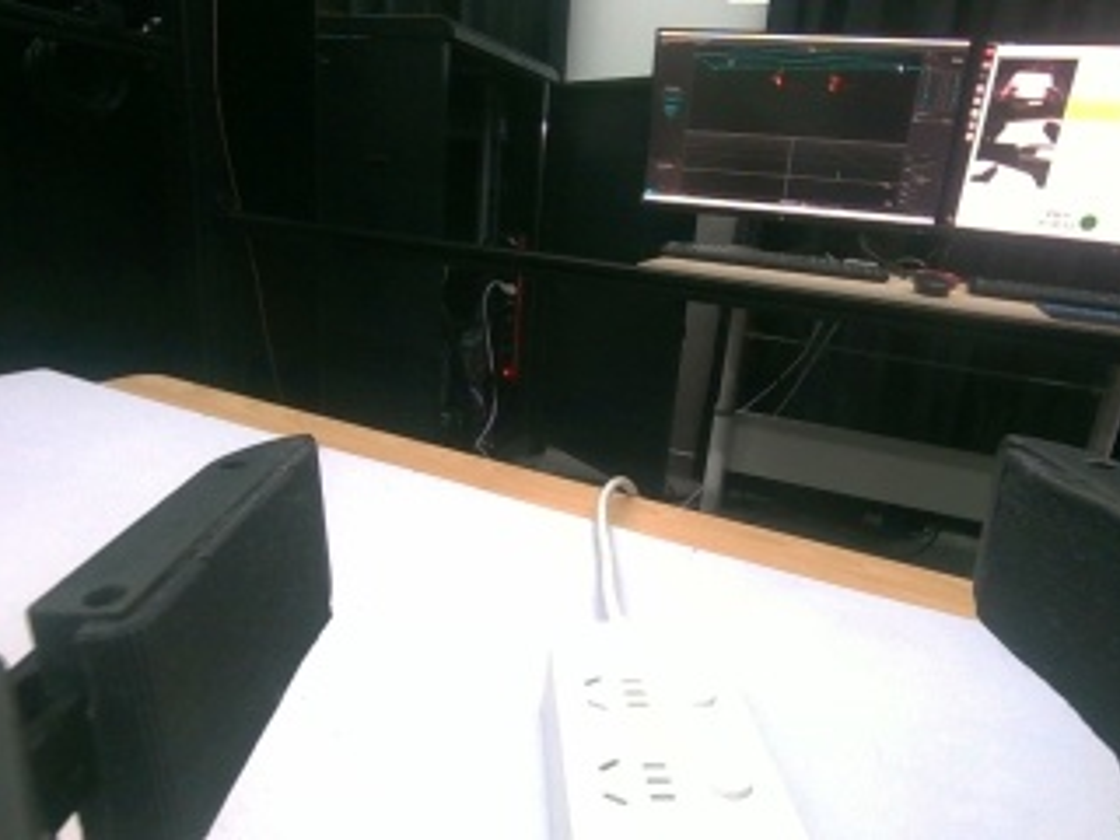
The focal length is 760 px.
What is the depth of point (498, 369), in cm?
232.0
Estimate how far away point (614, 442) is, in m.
2.221
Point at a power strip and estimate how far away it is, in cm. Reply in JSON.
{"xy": [663, 771], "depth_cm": 23.6}
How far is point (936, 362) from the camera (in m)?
1.942
